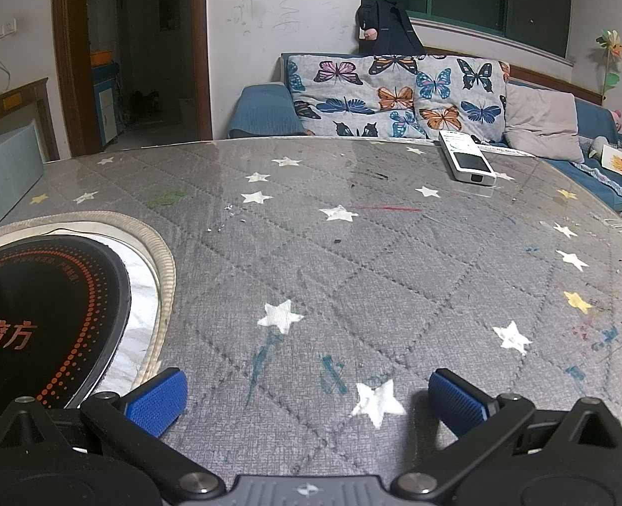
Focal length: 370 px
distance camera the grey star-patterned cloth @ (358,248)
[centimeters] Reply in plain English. About 24.8cm.
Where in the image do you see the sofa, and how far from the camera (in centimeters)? (408,87), 163.4cm
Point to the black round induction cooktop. (7,333)
